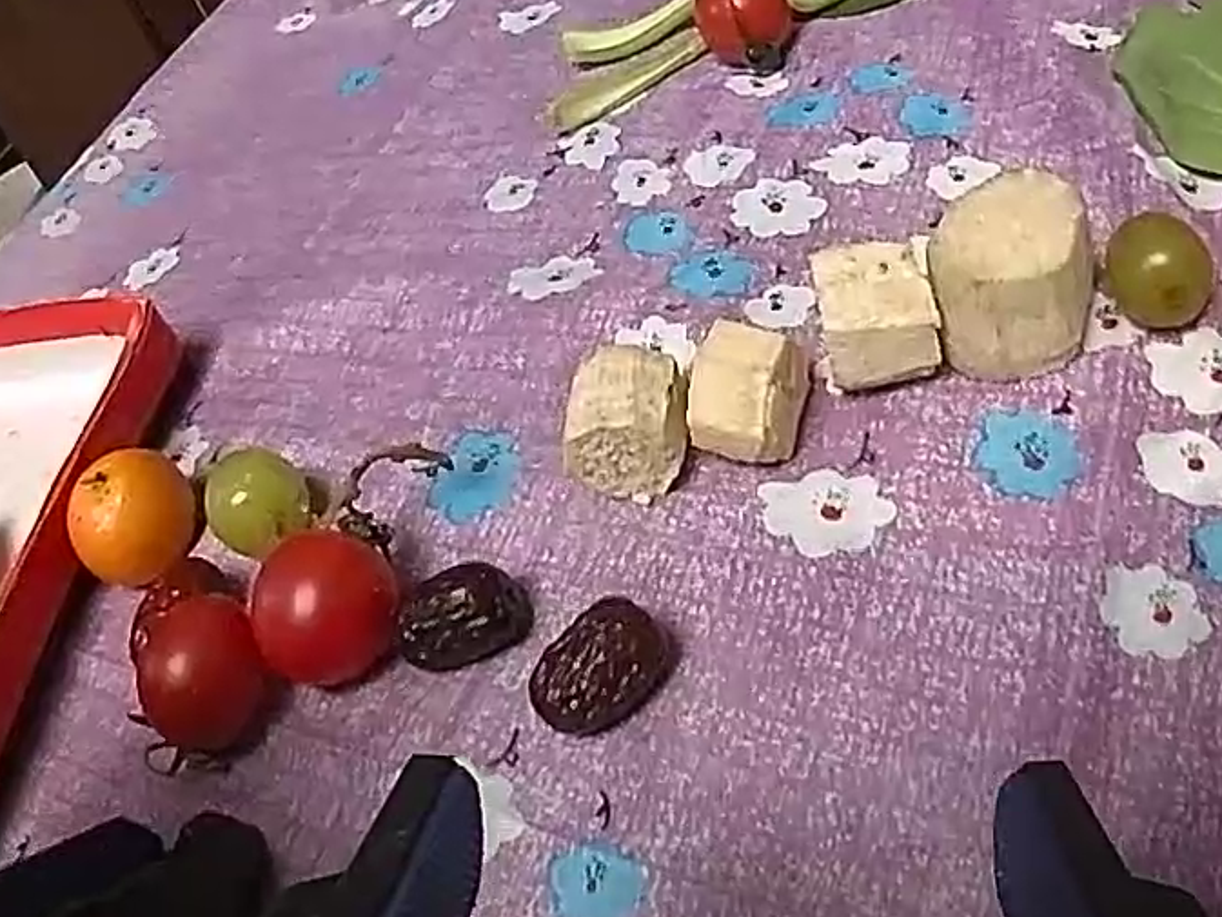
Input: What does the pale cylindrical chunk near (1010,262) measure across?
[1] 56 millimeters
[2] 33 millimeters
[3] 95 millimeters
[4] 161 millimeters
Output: [2]
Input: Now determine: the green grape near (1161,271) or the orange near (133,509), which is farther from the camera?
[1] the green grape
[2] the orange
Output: [2]
